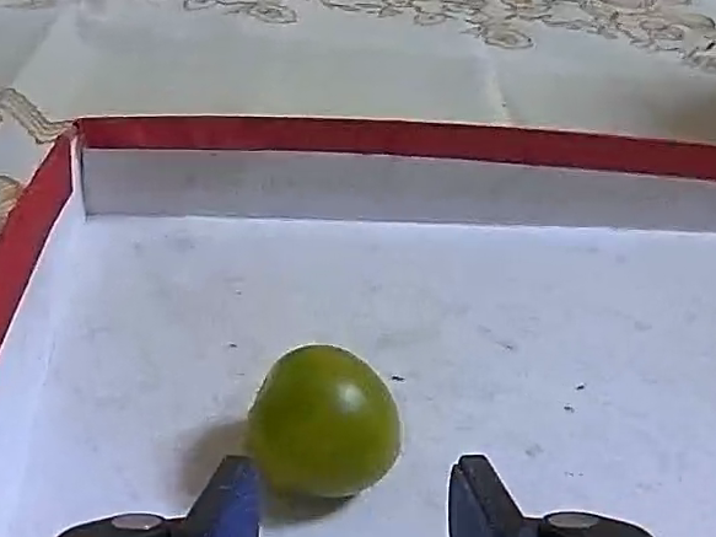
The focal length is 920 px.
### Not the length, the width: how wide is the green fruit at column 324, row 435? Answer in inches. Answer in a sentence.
Edge to edge, the green fruit at column 324, row 435 spans 1.3 in.

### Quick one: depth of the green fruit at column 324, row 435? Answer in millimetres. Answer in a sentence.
The distance from the camera to the green fruit at column 324, row 435 is 197 mm.

